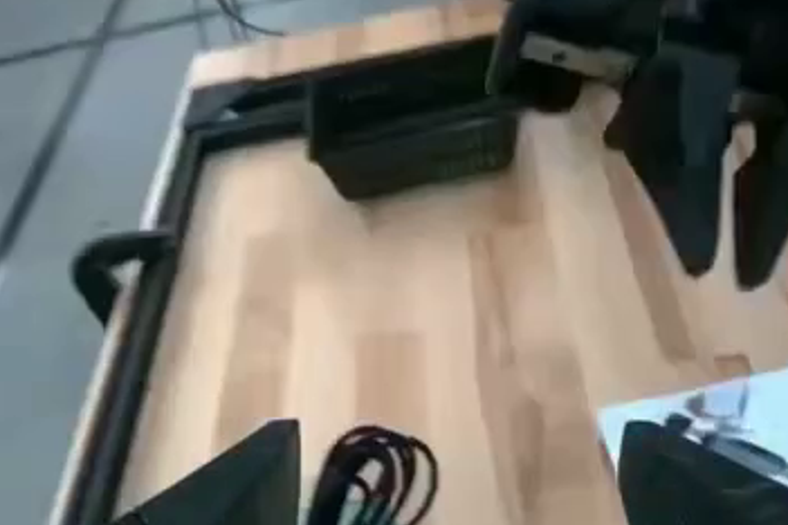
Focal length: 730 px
how far sideways is the small black perforated basket at (382, 140) from the tool tip
(Unit: centimeters) Roughly is fine.
left 2cm
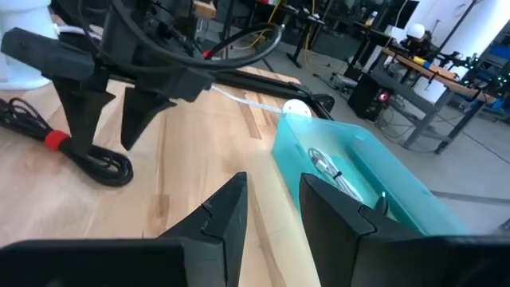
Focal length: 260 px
how far sideways is the teal bin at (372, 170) from the tool tip
(Unit: centimeters) Roughly is fine.
right 19cm
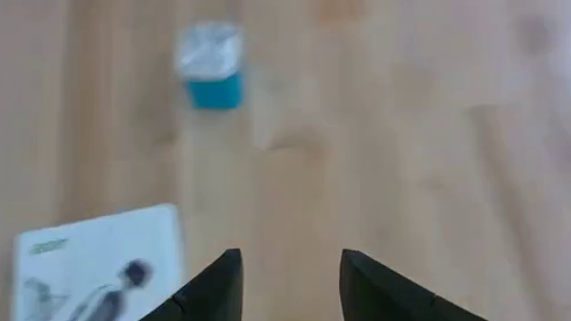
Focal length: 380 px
how far sideways is the small white printed card from the tool tip
(Unit: centimeters) Roughly is fine.
left 10cm
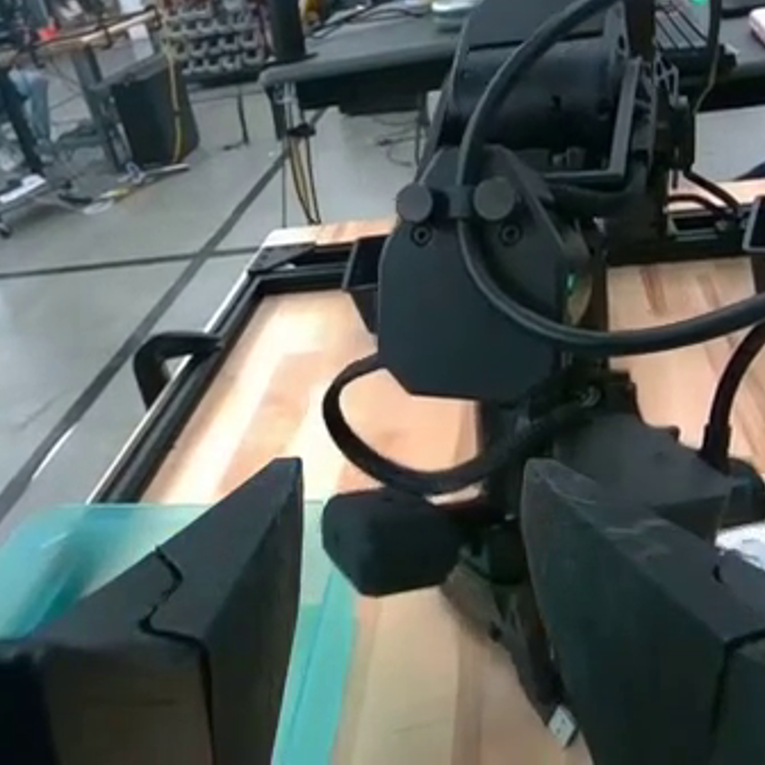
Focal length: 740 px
how far sideways is the teal bin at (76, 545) from the tool tip
(Unit: centimeters) Roughly is fine.
left 16cm
